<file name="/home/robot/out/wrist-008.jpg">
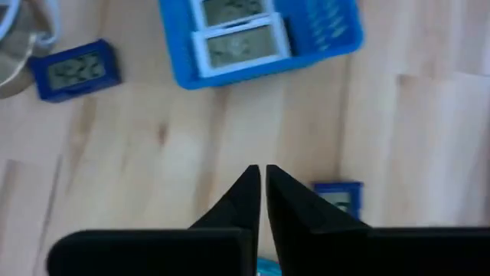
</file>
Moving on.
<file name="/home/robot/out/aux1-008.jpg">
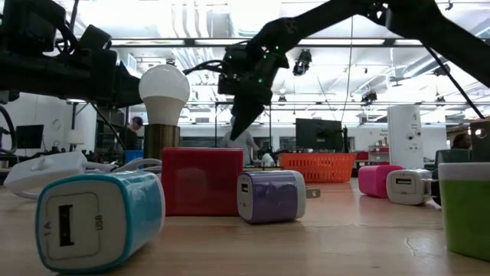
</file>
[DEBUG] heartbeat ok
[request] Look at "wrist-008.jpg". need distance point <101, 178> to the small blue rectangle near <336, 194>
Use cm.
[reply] About 18.9 centimetres.
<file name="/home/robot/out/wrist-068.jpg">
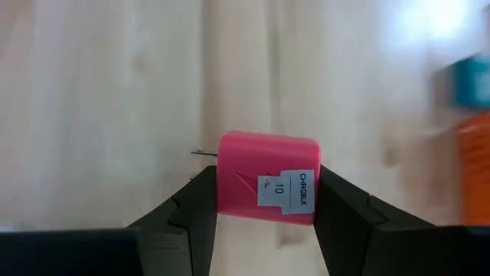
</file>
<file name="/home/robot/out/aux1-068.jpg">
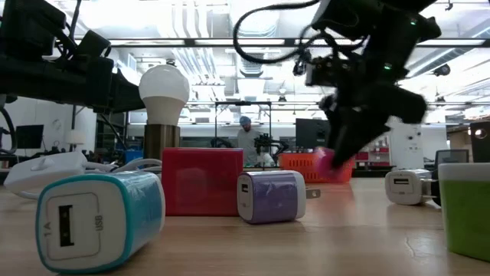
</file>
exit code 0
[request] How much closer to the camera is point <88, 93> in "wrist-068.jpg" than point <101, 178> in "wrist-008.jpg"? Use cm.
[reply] 6.8 centimetres.
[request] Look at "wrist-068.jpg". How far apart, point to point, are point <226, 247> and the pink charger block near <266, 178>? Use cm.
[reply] About 7.6 centimetres.
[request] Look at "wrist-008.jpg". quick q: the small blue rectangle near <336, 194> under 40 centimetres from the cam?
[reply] Yes.
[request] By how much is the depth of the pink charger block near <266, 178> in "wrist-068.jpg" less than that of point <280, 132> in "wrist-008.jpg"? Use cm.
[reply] 10.4 centimetres.
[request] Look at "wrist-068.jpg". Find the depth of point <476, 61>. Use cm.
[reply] About 18.1 centimetres.
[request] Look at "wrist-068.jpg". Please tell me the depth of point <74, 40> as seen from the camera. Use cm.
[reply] About 13.9 centimetres.
